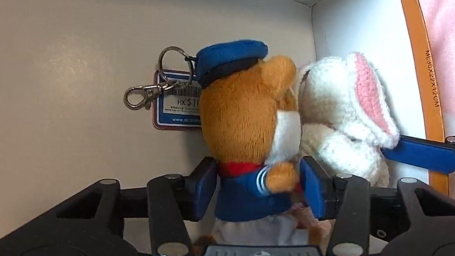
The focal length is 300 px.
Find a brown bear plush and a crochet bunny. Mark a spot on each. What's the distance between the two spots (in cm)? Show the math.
Brown bear plush: pixel (251, 128), depth ≈ 13.7 cm
Crochet bunny: pixel (346, 121), depth ≈ 18.1 cm
Gap in the image plane ≈ 5.8 cm
Depth gap = 18.1 - 13.7 = 4.4 cm
Total distance = √(gap in the image plane² + depth gap²) = √(5.8² + 4.4²) = 7.3 cm
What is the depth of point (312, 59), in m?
0.276
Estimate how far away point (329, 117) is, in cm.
18.7
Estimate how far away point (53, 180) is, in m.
0.139
